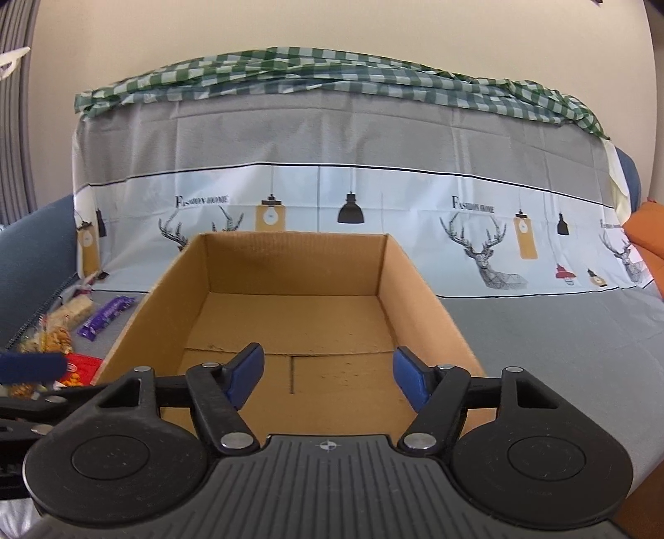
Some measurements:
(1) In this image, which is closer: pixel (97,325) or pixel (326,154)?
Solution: pixel (97,325)
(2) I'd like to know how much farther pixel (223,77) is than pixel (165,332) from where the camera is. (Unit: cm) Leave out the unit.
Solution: 22.9
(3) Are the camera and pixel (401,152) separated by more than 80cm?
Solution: Nope
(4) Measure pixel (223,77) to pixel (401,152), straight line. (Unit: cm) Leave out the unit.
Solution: 42.9
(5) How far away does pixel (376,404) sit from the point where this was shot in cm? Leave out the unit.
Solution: 30.4
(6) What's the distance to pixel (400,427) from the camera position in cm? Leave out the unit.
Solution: 27.5
